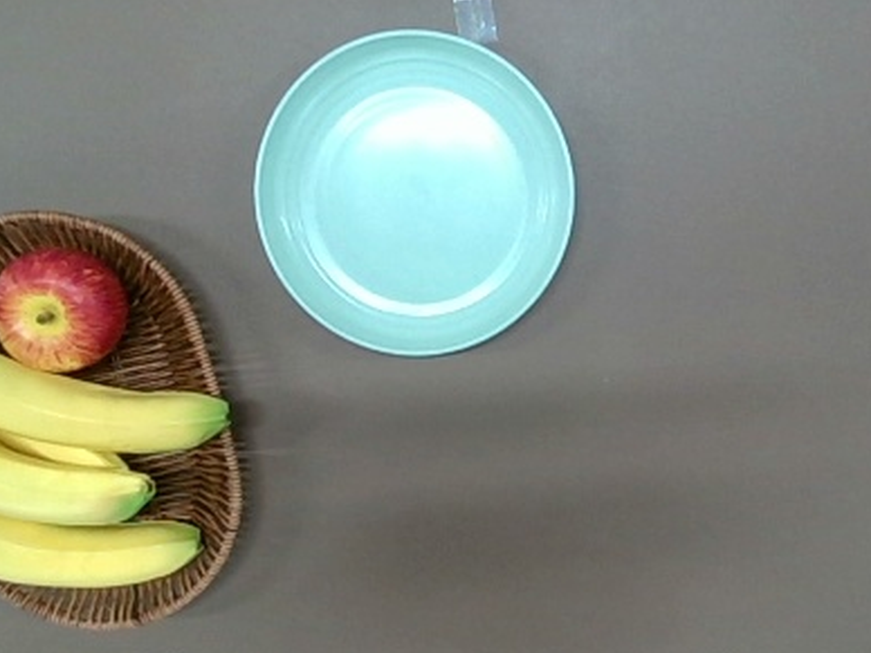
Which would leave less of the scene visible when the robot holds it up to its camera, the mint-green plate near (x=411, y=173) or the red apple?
the mint-green plate
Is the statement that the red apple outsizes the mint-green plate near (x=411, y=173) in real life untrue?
yes
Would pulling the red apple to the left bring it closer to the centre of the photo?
no
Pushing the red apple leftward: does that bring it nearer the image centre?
no
